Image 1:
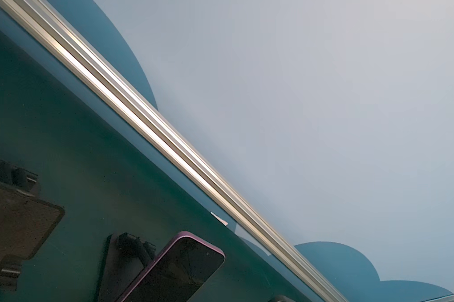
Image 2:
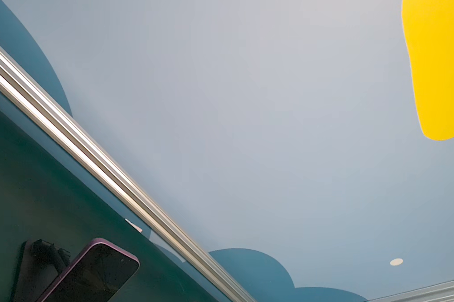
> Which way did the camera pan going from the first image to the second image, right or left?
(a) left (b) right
(b) right
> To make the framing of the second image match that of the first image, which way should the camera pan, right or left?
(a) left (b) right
(a) left
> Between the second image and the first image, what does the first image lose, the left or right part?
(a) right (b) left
(a) right
